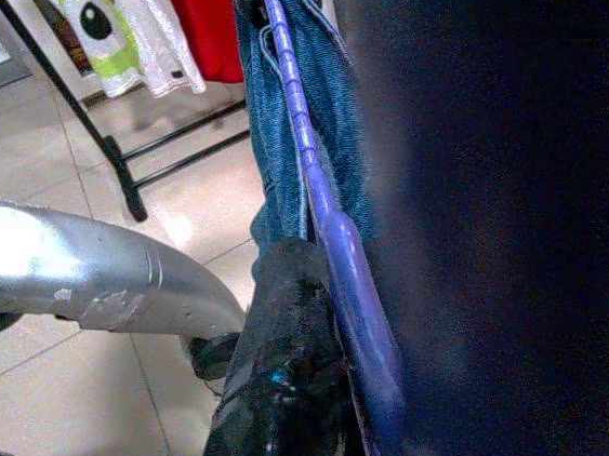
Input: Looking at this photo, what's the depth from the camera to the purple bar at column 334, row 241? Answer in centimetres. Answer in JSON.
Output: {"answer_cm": 7.5}
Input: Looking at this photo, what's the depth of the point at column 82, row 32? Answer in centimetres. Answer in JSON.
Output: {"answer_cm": 103.9}
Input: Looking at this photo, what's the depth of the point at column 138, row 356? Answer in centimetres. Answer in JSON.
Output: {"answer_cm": 91.9}
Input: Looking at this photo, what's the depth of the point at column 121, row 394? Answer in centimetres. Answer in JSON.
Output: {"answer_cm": 87.9}
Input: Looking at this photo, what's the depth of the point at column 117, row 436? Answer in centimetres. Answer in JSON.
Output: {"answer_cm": 83.7}
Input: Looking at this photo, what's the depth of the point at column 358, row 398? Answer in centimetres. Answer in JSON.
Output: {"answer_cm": 6.2}
